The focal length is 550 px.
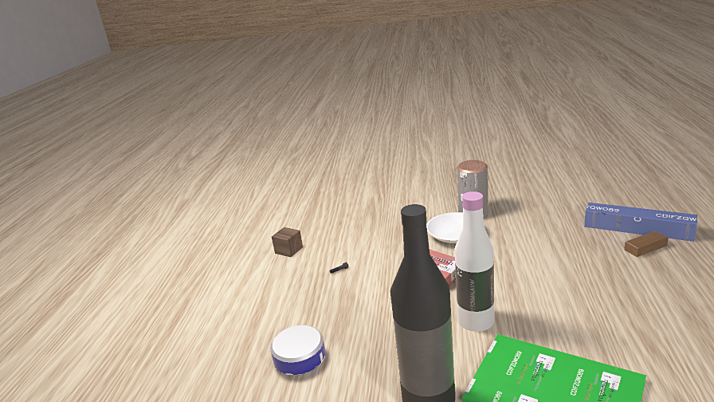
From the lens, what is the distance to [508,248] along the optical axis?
3.646ft

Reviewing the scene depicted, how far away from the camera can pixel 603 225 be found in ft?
3.699

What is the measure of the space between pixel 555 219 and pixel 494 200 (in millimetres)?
156

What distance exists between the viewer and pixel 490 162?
150.1 cm

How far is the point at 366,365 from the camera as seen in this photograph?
861mm

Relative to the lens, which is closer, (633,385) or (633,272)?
(633,385)

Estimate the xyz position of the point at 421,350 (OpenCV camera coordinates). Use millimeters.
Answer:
(83, 190, 705)

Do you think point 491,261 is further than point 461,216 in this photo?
No

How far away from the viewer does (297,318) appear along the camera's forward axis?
0.988 metres

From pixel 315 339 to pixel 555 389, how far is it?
360 mm

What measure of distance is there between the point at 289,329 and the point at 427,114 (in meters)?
1.198

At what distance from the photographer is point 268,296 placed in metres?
1.060

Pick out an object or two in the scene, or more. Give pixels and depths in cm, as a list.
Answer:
- box (641, 221): 108.7 cm
- bottle (474, 268): 84.8 cm
- block (645, 243): 103.3 cm
- can (472, 181): 117.8 cm

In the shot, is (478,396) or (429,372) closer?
(429,372)

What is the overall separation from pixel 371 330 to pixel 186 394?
1.014 feet

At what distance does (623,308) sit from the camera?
2.989ft

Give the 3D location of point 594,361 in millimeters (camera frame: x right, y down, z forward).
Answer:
(343, 232, 801)

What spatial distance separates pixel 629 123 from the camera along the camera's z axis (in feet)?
5.368
